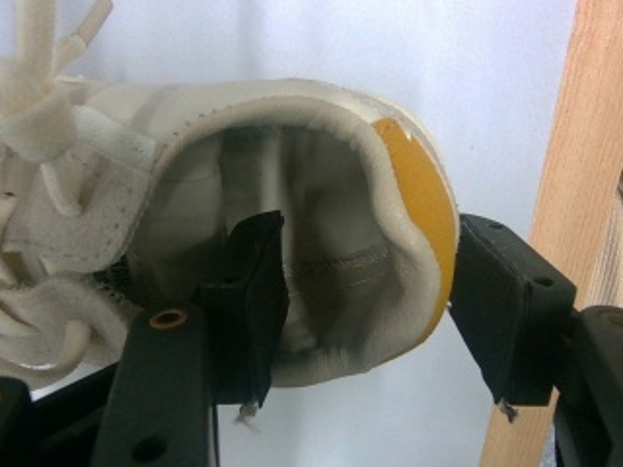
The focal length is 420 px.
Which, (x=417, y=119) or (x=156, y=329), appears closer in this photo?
(x=156, y=329)

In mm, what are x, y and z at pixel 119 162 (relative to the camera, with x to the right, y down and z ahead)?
(-32, -12, 72)

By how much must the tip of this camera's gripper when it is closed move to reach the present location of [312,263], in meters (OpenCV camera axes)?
(-0.014, 0.001, 0.008)

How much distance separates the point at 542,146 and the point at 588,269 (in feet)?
0.23

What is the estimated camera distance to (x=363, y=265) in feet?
0.38

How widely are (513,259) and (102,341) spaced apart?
8.2cm

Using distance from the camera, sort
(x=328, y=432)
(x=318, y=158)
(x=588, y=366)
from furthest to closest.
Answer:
(x=328, y=432) → (x=318, y=158) → (x=588, y=366)

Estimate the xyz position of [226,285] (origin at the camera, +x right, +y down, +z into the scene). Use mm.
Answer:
(-14, 9, 73)

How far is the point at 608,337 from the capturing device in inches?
2.45

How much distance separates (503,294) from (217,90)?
0.06m

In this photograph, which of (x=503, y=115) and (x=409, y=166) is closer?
(x=409, y=166)

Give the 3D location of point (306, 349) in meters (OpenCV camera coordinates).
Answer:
(-0.001, 0.028, 0.102)

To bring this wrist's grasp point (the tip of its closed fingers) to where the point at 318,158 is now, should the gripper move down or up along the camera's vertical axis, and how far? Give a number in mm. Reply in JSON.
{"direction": "up", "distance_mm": 26}

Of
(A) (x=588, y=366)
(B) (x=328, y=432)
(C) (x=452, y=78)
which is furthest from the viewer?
(B) (x=328, y=432)

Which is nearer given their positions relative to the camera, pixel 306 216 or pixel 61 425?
pixel 61 425

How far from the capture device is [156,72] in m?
0.12

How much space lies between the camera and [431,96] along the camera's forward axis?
0.13 meters

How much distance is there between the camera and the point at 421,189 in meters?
0.08

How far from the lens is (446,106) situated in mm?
128

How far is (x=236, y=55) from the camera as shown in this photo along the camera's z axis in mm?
121

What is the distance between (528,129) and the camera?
133 mm

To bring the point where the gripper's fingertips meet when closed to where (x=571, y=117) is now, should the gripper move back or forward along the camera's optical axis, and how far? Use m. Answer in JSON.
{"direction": "forward", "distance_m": 0.038}

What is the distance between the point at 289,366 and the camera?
10.1cm

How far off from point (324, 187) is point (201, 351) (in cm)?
5.8

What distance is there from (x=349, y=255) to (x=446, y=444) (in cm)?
11.1

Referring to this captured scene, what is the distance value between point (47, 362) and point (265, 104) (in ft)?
0.24

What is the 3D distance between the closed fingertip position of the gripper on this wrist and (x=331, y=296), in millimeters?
13
